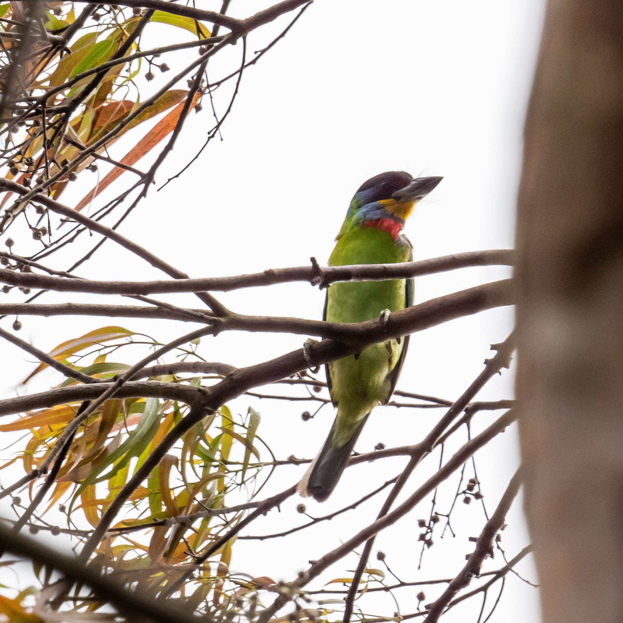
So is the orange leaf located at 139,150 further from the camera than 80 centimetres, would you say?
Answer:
No.
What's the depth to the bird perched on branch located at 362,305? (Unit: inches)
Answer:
26.0 inches.
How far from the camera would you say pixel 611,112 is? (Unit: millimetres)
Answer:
293 millimetres.
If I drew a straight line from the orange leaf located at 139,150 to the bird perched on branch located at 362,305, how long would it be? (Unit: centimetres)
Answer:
19.1 centimetres.
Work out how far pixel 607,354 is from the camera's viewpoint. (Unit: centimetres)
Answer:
29.2 centimetres.
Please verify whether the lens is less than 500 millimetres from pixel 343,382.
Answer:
No.
